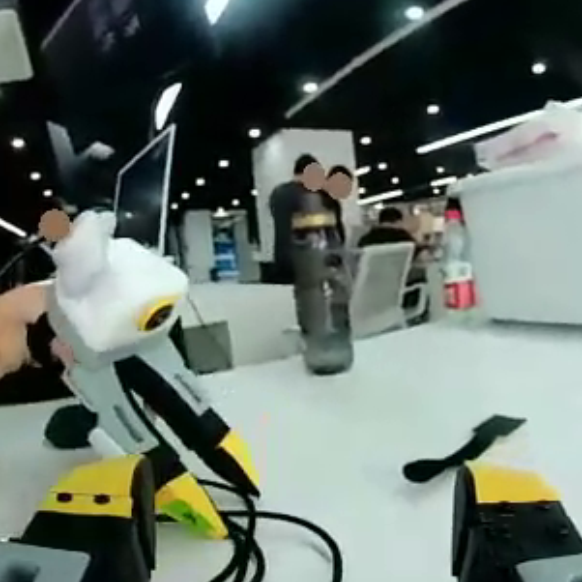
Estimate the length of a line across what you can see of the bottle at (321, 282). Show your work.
True size ≈ 7.8 cm
Edge pixels: (294, 284), (350, 281)
Size in pixels = √((350 - 294)² + (284 - 281)²) = 56 px
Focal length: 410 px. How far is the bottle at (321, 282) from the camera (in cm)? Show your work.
Distance = focal length · true size / size in pixels = 410 · 7.8 / 56 = 57.1 cm
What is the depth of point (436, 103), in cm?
486.8
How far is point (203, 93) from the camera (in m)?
4.37
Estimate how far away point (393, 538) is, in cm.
19.3
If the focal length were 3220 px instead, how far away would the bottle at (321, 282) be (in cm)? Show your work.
Distance = focal length · true size / size in pixels = 3220 · 7.8 / 56 = 448.5 cm
